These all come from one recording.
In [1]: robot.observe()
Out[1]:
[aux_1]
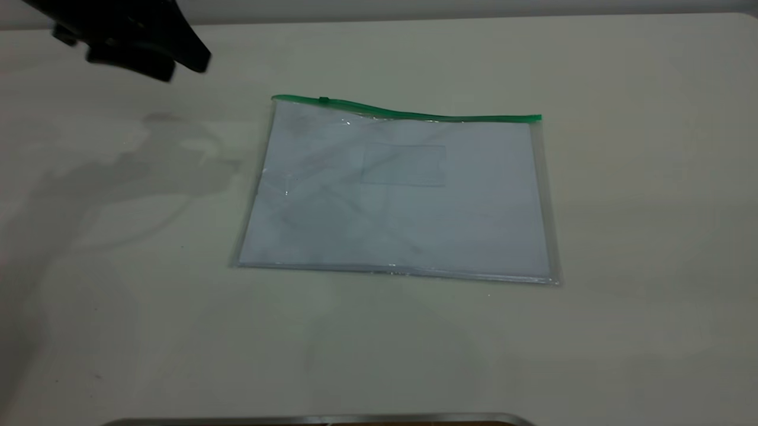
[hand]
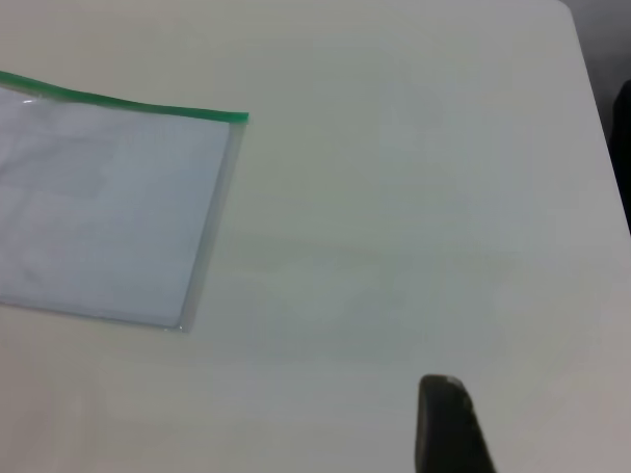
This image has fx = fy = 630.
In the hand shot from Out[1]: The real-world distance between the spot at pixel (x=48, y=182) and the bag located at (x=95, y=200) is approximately 2 inches.
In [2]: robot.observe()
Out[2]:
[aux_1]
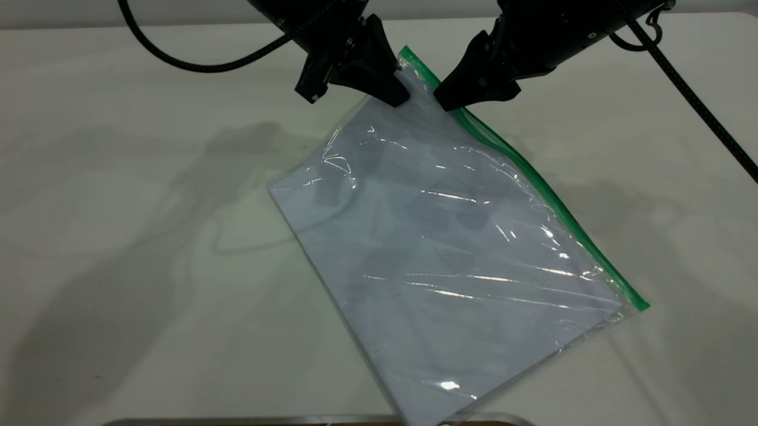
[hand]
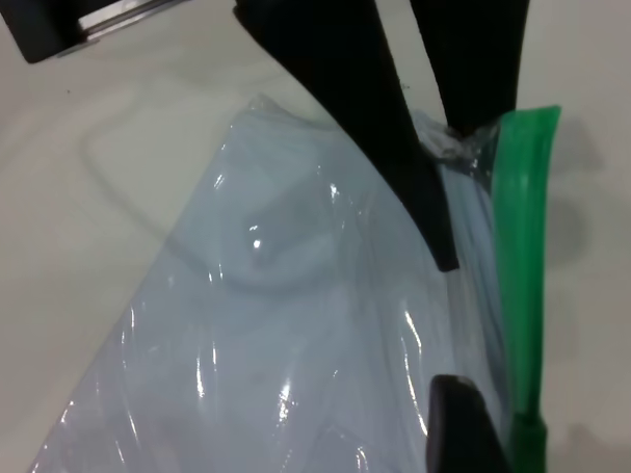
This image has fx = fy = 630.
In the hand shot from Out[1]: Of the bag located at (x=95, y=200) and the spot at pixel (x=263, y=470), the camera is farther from the bag located at (x=95, y=200).
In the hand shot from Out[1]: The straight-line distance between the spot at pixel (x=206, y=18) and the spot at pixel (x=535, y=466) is 21 inches.
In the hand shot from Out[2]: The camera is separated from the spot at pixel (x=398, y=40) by 12 inches.
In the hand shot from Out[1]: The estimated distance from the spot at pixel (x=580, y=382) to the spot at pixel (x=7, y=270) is 18 inches.
